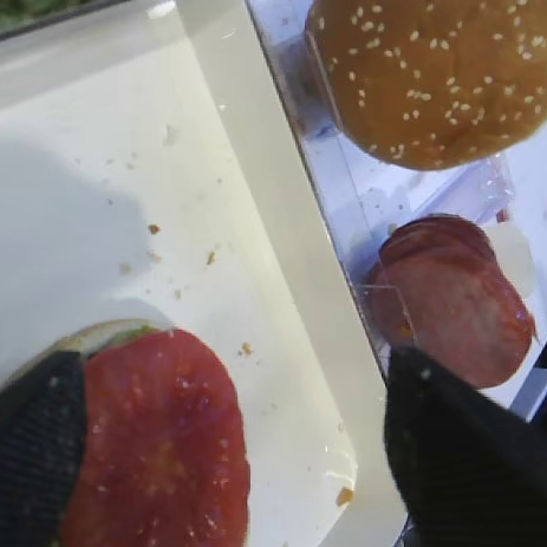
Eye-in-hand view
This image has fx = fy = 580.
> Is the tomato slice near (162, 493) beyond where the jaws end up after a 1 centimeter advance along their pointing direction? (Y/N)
Y.
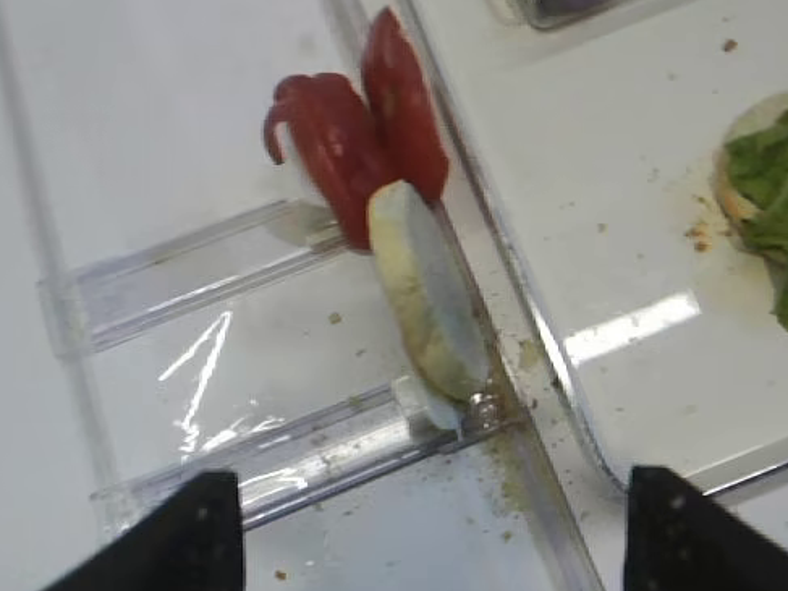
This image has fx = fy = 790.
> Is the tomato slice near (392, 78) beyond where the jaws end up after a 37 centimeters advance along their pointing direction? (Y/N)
N.
